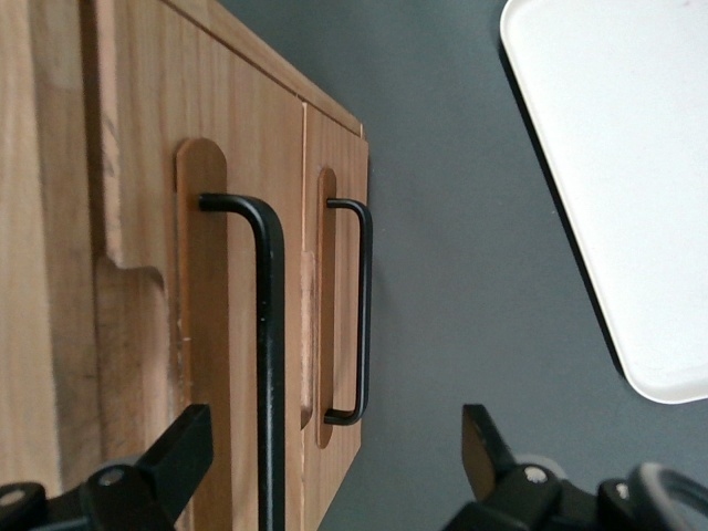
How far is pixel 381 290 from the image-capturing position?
17.25 inches

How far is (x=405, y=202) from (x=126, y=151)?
1.025 feet

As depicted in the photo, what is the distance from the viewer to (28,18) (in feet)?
0.358

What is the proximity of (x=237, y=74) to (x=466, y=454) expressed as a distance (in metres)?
0.181

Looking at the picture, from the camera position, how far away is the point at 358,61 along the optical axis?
41.6 cm

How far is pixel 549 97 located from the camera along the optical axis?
37.3 cm

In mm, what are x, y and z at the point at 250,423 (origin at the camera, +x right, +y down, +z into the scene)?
(-52, 75, 203)

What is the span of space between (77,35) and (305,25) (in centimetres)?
35.1

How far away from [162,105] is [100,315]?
7.4 centimetres

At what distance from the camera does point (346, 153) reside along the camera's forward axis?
0.352m

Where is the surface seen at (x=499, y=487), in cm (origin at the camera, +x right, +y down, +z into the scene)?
(3.1, 4.9, 9.3)

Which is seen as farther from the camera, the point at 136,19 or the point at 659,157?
the point at 659,157

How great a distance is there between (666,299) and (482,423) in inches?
13.30

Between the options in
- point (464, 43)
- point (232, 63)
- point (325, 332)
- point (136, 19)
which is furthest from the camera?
point (464, 43)

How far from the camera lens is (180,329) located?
0.159 meters

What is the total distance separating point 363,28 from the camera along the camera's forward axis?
411 mm

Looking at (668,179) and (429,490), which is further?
(429,490)

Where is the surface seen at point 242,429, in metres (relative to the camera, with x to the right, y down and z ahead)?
(-0.054, 0.076, 0.197)

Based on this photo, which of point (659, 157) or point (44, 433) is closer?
point (44, 433)

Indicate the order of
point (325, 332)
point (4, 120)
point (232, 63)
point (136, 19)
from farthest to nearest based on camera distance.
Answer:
point (325, 332)
point (232, 63)
point (136, 19)
point (4, 120)

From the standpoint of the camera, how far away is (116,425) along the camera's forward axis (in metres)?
0.140

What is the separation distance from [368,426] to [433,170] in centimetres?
27.6

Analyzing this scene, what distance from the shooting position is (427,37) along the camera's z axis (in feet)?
1.299
